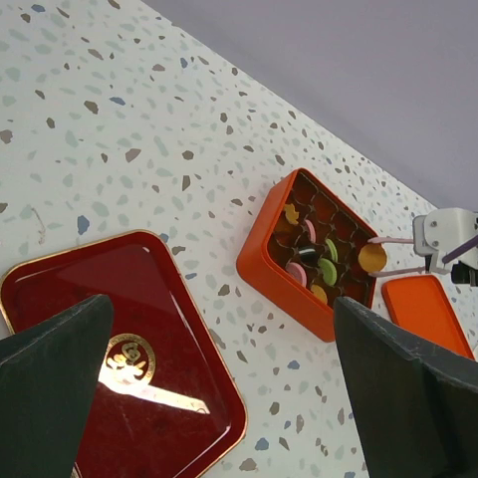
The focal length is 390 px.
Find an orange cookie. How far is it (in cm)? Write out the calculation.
Position in the image: (372, 258)
Opposite edges: (362, 247), (383, 268)
Apparent span = √((383 − 362)² + (268 − 247)²) = 30 px
Physical span ≈ 4.0 cm
Distance = focal length × physical span / apparent span = 390 × 4.0 / 30 = 52.0 cm
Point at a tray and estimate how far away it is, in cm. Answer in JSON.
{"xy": [167, 415], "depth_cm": 36.9}
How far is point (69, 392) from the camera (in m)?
0.111
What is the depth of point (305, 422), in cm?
45.8
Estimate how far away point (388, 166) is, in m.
0.834
